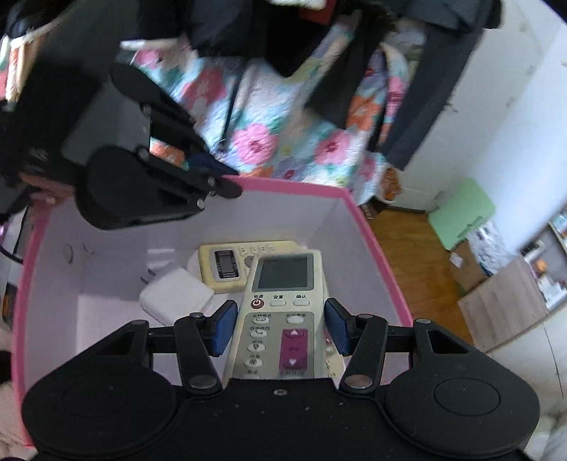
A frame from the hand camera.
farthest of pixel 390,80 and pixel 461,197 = Pixel 461,197.
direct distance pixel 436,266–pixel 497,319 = 65 cm.
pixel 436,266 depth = 176 cm.
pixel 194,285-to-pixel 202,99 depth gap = 47 cm.
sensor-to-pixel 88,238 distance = 20 cm.
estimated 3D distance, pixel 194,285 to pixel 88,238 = 12 cm.
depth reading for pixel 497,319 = 126 cm.
